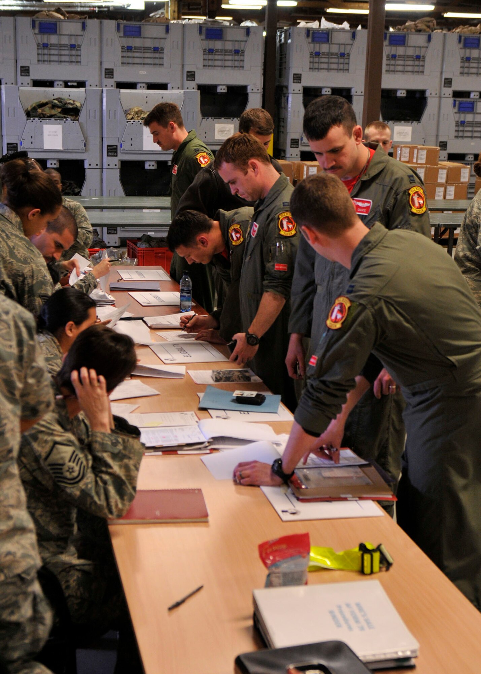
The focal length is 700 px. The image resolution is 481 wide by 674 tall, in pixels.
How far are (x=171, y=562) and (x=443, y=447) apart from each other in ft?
2.52

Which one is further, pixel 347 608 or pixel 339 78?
pixel 339 78

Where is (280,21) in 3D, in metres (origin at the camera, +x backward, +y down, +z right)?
(-10.33, -4.68, 0.59)

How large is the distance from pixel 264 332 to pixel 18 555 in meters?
1.78

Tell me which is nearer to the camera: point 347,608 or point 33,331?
point 33,331

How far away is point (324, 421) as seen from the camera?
1663 millimetres

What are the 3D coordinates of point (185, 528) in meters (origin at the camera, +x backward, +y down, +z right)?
(-1.60, 0.44, -0.13)

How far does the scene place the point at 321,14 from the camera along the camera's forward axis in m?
10.5

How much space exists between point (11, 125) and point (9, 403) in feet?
20.8

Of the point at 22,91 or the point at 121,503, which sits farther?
the point at 22,91

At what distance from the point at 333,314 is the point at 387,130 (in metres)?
4.39

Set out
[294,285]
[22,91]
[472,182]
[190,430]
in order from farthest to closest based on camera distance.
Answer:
1. [472,182]
2. [22,91]
3. [294,285]
4. [190,430]

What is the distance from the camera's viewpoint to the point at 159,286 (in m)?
4.19

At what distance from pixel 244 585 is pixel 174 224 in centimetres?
195

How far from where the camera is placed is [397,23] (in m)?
10.9

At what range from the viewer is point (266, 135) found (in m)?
3.73

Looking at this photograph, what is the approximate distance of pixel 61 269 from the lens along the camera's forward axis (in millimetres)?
3748

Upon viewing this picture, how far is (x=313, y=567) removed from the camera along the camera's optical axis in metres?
1.43

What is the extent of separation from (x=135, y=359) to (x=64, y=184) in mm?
5064

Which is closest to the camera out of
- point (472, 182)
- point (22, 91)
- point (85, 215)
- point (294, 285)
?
point (294, 285)

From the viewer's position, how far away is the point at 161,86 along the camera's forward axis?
735 centimetres

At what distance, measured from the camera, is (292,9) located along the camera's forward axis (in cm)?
1023

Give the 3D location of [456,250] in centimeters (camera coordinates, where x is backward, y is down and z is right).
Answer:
(-412, -51, 128)
